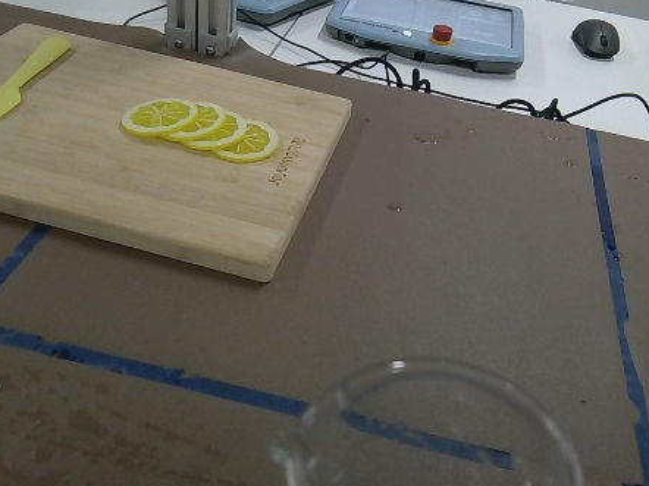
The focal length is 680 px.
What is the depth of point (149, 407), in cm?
35.9
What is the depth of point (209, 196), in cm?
48.1
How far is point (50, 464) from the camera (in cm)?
32.6
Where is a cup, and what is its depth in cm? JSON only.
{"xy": [423, 448], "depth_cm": 35.4}
